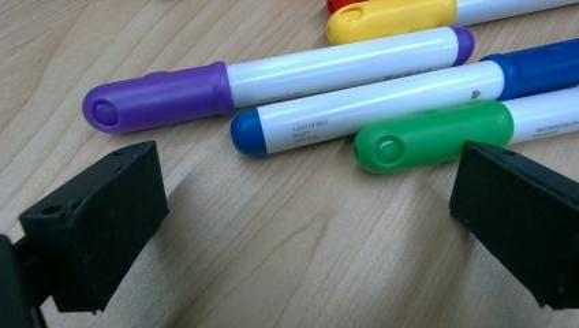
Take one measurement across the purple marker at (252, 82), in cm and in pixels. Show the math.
Real span ≈ 13.2 cm
Edge pixels: (84, 112), (470, 44)
Span in the image = √((470 - 84)² + (112 - 44)²) = 392 px
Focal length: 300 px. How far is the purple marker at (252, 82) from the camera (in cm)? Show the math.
Distance = focal length · real span / span in the image = 300 · 13.2 / 392 = 10.1 cm
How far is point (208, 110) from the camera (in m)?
0.098
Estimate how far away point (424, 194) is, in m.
0.098
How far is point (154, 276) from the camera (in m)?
0.088
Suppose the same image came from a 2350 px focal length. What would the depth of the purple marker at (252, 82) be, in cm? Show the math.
Distance = focal length · real span / span in the image = 2350 · 13.2 / 392 = 79.1 cm
